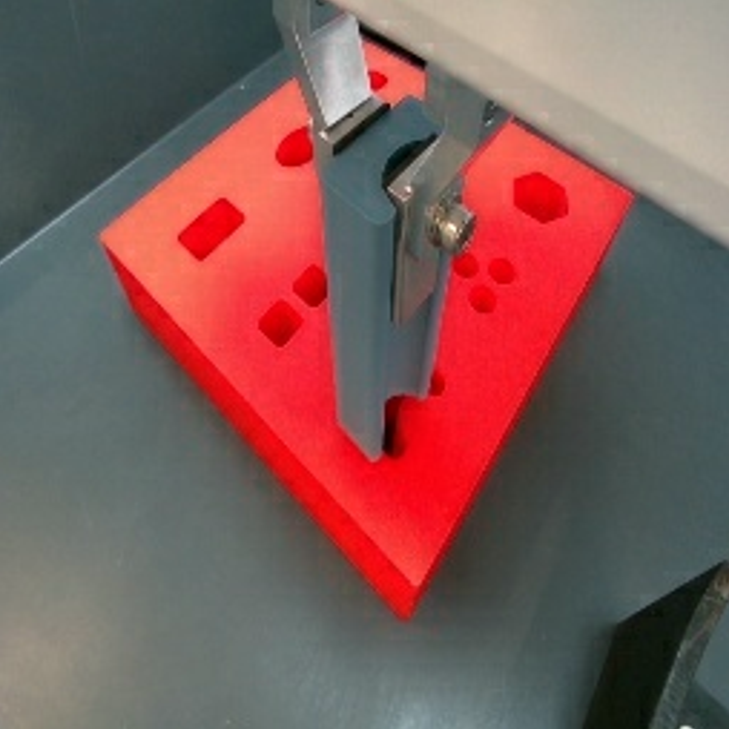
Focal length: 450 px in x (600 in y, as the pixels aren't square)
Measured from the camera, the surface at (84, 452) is 25 cm away.
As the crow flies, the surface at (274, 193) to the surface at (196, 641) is 19 cm.
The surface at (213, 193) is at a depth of 27 cm.
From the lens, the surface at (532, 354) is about 22 cm away.
